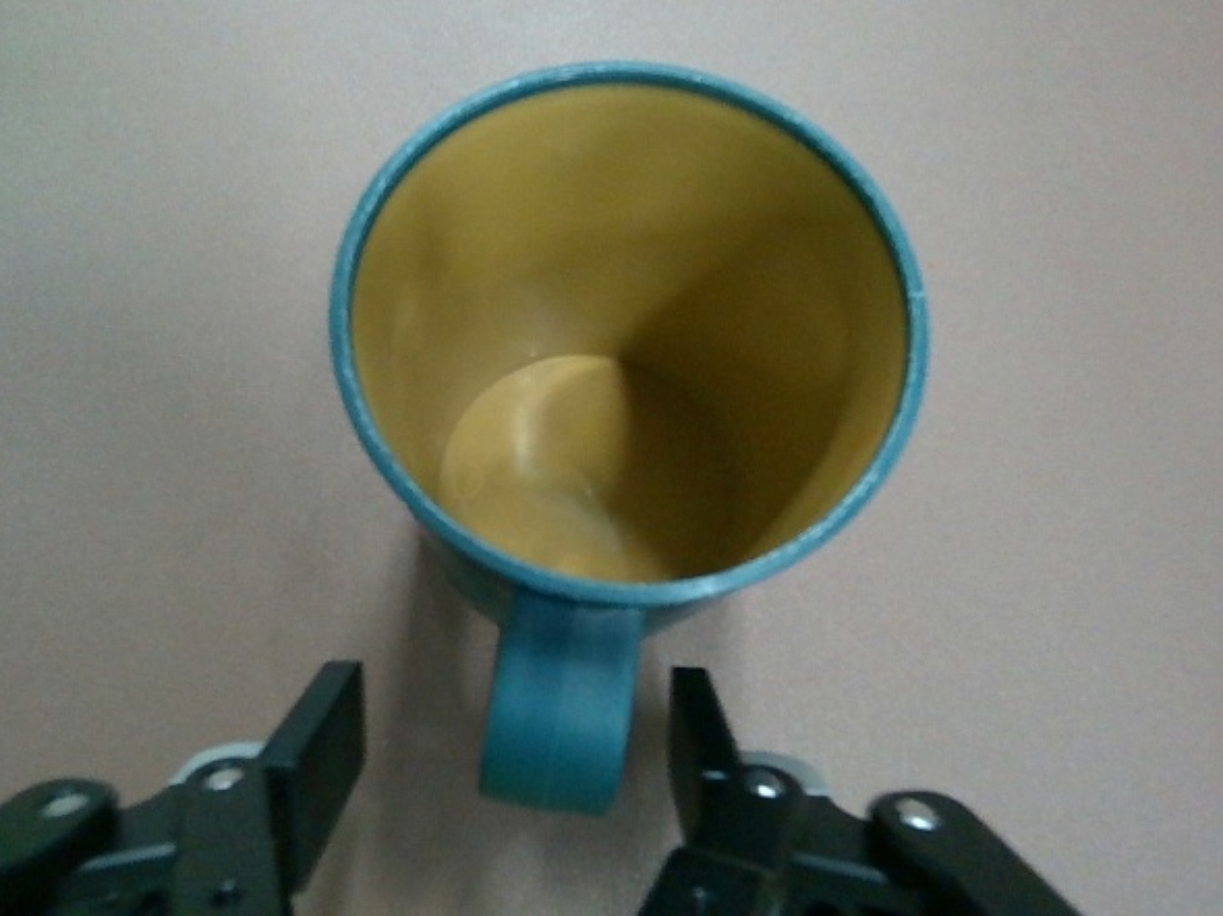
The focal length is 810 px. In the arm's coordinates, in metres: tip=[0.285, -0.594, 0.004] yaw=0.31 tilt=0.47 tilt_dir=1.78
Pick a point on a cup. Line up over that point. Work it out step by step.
Cup: at (631, 324)
Going straight down, the gripper lands at: (515, 731)
Gap right in the image ≈ 0.027 m
Gap up in the image ≈ 0.091 m
Image right, in the arm's axes = (cos(yaw), sin(yaw)) = (cos(0.31), sin(0.31)) = (0.952, 0.305)
Image up, in the arm's axes = (-sin(yaw), cos(yaw)) = (-0.305, 0.952)
Move = gap right × image right + gap up × image up = 0.027 × (0.952, 0.305) + 0.091 × (-0.305, 0.952) = (-0.002, 0.095) m
New position = tip + move = (0.285, -0.594) + (-0.002, 0.095) = (0.283, -0.499) m
Distance to move = √((-0.002)² + 0.095²) = 0.095 m
Lined up before the move (within 0.02 m)? 0.095 ≥ 0.02, so no
